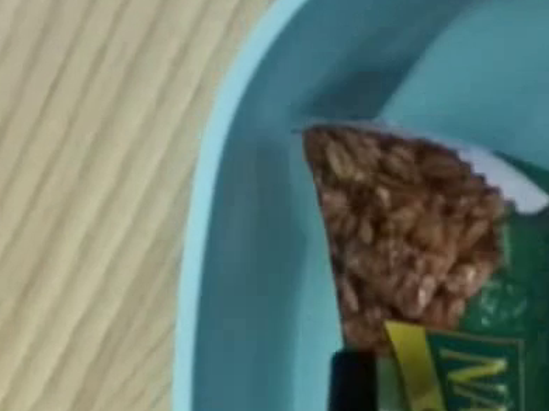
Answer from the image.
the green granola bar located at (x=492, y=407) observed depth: 0.16 m
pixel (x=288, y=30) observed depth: 0.19 m
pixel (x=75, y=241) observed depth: 0.22 m
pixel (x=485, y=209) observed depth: 0.16 m
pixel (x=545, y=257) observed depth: 0.16 m
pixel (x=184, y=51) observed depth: 0.20 m
